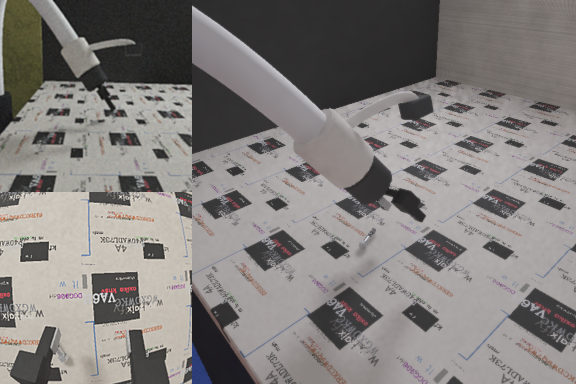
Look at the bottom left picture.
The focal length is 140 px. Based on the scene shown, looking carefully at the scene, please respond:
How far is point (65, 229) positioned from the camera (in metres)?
0.177

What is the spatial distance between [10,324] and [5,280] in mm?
57

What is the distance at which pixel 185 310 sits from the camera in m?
0.213

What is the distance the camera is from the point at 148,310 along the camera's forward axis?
0.654 feet

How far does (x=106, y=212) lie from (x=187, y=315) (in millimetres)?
218

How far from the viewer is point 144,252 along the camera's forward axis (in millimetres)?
197

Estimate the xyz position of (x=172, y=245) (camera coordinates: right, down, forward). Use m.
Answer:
(0.125, -0.069, 0.207)

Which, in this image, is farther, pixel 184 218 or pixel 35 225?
pixel 184 218

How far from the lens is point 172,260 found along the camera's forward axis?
0.678ft

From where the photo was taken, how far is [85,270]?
183 mm

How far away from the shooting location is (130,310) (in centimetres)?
19.5

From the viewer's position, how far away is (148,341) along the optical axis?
0.201 metres

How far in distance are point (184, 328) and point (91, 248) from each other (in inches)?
8.06

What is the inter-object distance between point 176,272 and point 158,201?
12.8 cm

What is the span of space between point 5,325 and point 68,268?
11.7cm

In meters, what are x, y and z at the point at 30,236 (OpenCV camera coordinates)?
(-0.088, -0.066, 0.169)

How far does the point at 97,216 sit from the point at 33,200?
0.324 feet

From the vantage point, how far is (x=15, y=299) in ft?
0.551

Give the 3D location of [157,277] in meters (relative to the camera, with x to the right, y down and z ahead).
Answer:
(0.091, -0.014, 0.202)
